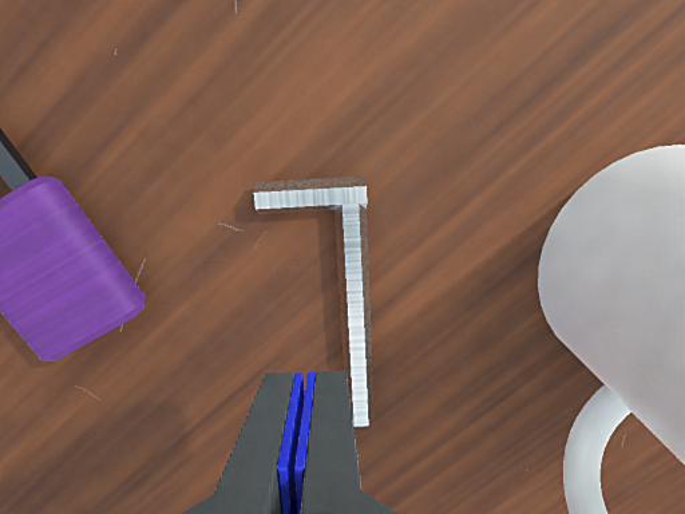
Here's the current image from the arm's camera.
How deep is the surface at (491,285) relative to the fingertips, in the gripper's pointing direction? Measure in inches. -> About 2.3 inches
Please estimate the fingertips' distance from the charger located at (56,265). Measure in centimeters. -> About 8.9 centimeters
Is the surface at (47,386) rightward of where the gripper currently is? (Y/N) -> N
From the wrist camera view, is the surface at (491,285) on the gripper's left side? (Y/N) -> N
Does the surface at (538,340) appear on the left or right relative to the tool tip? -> Right
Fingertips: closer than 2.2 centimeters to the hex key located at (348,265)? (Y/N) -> N
